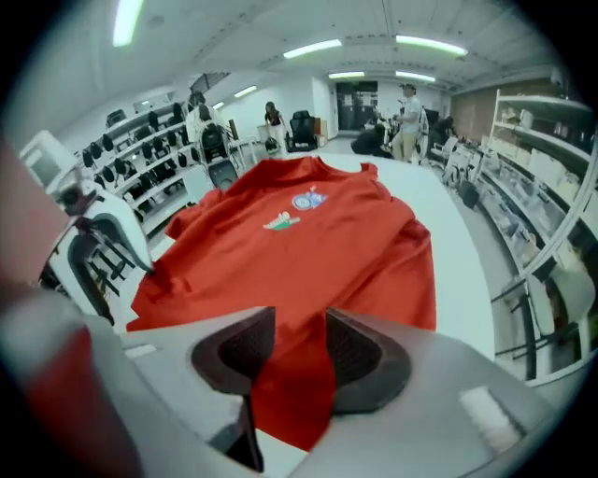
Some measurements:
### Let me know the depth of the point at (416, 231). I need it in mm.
Somewhere near 181 millimetres.

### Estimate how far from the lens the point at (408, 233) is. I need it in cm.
The depth is 18.5 centimetres.

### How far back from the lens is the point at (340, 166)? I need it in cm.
45.2 centimetres from the camera.

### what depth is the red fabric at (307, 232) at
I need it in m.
I'd say 0.207 metres.

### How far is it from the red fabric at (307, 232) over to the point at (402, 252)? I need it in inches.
They're about 5.4 inches apart.

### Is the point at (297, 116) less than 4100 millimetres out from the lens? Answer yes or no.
yes

